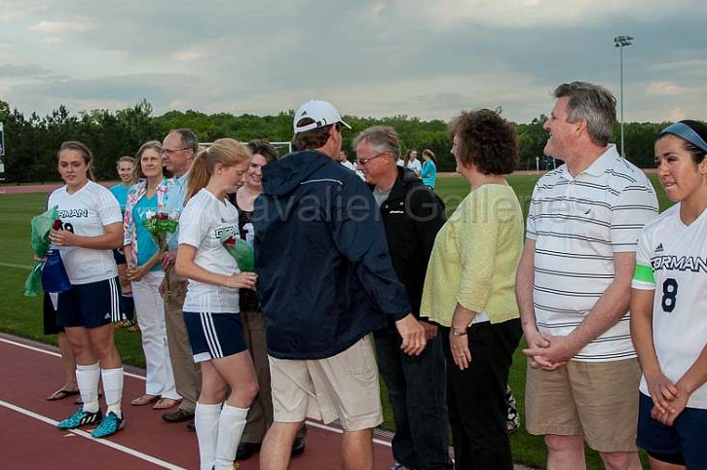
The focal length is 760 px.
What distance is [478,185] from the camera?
3.76 meters

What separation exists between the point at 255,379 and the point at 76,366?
8.07ft

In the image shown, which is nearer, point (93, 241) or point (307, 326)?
point (307, 326)

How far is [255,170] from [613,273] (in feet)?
9.79

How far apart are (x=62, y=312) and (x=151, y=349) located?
1.07 m

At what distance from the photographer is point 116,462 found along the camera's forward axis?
17.7ft

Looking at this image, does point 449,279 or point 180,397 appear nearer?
point 449,279

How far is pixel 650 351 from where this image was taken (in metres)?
2.91

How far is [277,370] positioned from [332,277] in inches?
23.9

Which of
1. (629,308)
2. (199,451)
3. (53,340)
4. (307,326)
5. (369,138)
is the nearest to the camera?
(629,308)

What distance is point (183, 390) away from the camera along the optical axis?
609cm

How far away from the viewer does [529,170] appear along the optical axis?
73.2 m

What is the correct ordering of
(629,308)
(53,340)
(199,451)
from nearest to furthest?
(629,308) → (199,451) → (53,340)

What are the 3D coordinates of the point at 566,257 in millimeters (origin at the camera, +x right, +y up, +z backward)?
(925, -98, -3241)

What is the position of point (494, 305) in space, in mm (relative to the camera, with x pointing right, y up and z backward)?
(697, -347, -3720)

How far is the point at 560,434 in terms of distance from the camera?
3402 mm

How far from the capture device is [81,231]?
231 inches

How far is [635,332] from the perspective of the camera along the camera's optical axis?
9.74 ft

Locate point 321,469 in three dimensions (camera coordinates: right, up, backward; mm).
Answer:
(-208, -1575, -5170)

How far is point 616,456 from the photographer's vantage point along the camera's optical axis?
326 cm

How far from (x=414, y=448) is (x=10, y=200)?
4363 centimetres

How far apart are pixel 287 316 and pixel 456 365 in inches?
34.7

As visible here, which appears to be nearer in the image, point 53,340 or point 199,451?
point 199,451
